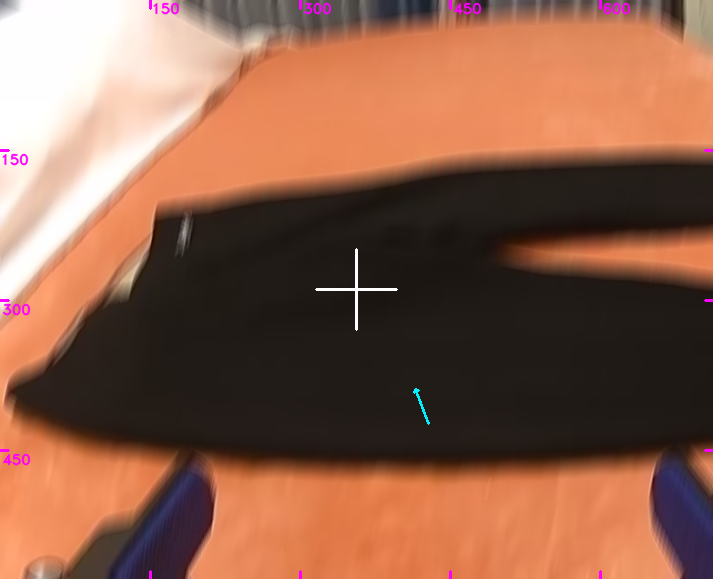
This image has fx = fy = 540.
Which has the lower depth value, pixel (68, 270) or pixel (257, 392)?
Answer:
Pixel (257, 392).
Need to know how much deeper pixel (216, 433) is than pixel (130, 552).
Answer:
About 26.2 centimeters.
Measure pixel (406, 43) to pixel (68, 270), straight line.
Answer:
About 107.3 centimeters.
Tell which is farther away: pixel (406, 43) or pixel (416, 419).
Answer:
Pixel (406, 43).
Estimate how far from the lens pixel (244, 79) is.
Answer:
About 133.5 centimeters.
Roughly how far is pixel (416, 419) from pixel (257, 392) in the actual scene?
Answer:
About 11.2 centimeters.
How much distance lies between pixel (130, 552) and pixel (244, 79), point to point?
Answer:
About 140.8 centimeters.
